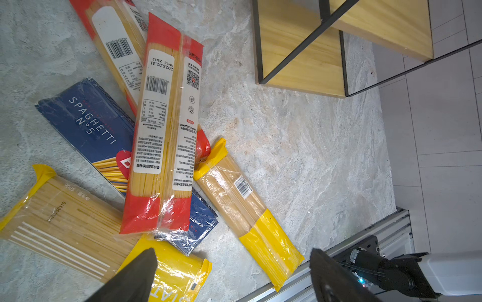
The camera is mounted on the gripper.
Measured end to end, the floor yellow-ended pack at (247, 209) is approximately 11.1 inches.
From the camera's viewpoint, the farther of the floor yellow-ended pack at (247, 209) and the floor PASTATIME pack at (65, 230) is the floor yellow-ended pack.
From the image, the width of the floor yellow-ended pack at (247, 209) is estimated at 3.1 inches.
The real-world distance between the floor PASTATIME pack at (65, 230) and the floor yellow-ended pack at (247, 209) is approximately 10.1 inches.
